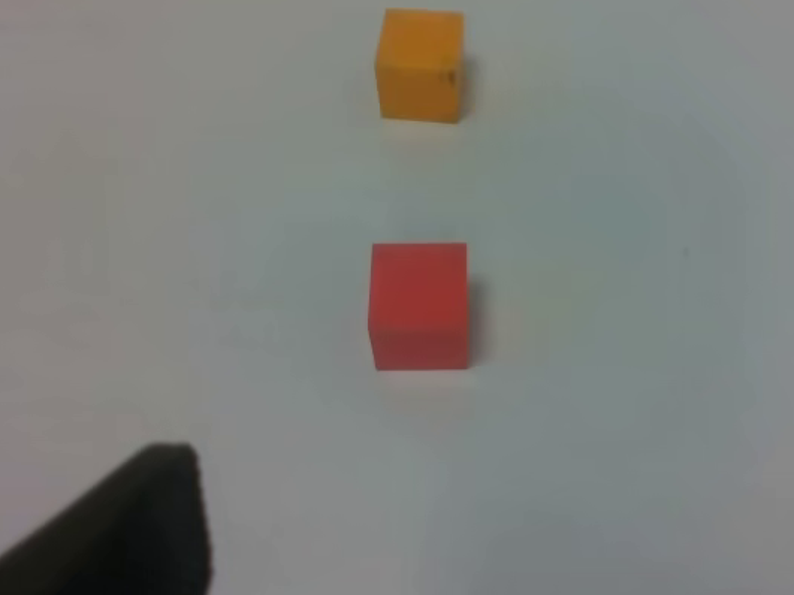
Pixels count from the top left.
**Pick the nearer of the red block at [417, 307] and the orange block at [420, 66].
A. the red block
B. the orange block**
A. the red block

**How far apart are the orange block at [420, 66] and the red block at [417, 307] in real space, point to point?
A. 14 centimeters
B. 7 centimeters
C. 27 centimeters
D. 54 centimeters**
A. 14 centimeters

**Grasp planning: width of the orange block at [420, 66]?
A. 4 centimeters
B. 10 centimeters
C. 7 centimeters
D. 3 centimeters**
A. 4 centimeters

